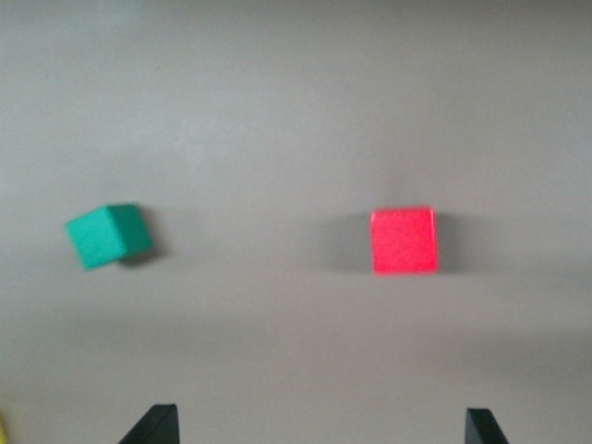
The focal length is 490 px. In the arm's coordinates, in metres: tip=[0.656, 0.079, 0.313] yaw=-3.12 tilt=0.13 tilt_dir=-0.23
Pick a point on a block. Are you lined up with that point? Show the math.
Block: pixel (402, 231)
Going straight down, the gripper lands at: (386, 277)
Offset right in the image ~ 0.017 m
Offset up in the image ~ 0.048 m
Image right, in the arm's axes = (cos(yaw), sin(yaw)) = (cos(-3.12), sin(-3.12)) = (-1.000, -0.022)
Image up, in the arm's axes = (-sin(yaw), cos(yaw)) = (0.022, -1.000)
Move = offset right * image right + offset up * image up = 0.017 * (-1.000, -0.022) + 0.048 * (0.022, -1.000) = (-0.016, -0.048) m
Goal = tip + move = (0.656, 0.079) + (-0.016, -0.048) = (0.640, 0.031) m
Distance to move = sqrt((-0.016)**2 + (-0.048)**2) = 0.051 m
Lined up (within 0.02 m)? 0.051 >= 0.02, so no
